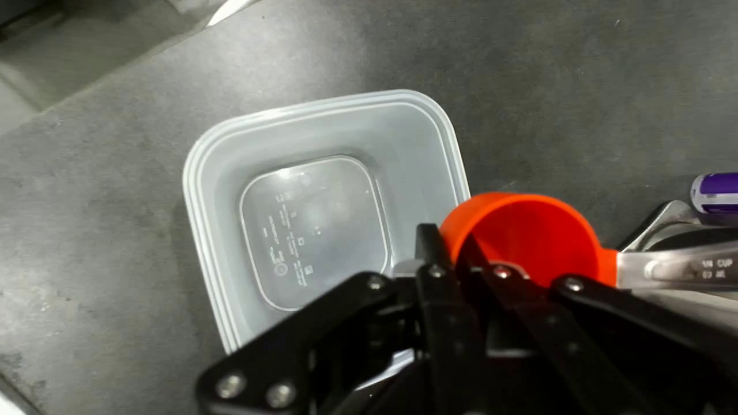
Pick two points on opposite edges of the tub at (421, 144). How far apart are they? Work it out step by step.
Physical span ~ 17.1 cm
Opposite edges: (195, 245), (464, 172)
Span in the image = sqrt((464 - 195)**2 + (245 - 172)**2) = 279 px
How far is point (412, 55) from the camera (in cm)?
37.1
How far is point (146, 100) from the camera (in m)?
0.298
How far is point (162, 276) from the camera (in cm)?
30.4
